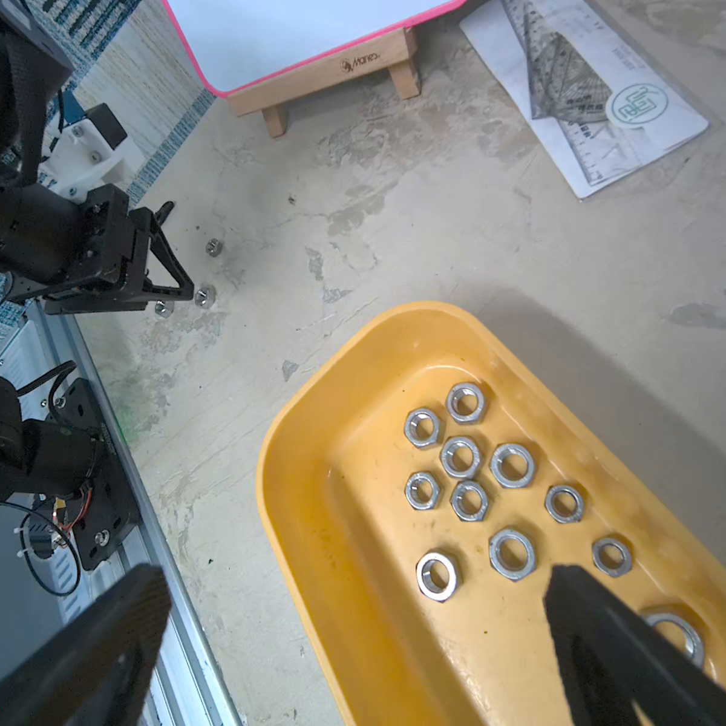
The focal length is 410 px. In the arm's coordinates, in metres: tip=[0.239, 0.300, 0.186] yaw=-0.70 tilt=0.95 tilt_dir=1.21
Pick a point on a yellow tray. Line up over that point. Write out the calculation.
Yellow tray: at (421, 661)
Where the gripper would land: (484, 569)
Offset right in the picture ≈ -0.042 m
Offset up in the picture ≈ -0.045 m
Picture right, in the arm's axes = (cos(yaw), sin(yaw)) = (cos(-0.70), sin(-0.70)) = (0.765, -0.644)
Picture up, in the arm's axes = (-sin(yaw), cos(yaw)) = (0.644, 0.765)
Move = offset right × picture right + offset up × picture up = -0.042 × (0.765, -0.644) + (-0.045) × (0.644, 0.765) = (-0.061, -0.007) m
New position = tip + move = (0.239, 0.300) + (-0.061, -0.007) = (0.178, 0.293) m
Distance to move = √((-0.061)² + (-0.007)²) = 0.061 m
Lined up before moving (within 0.02 m)? 0.061 ≥ 0.02, so no
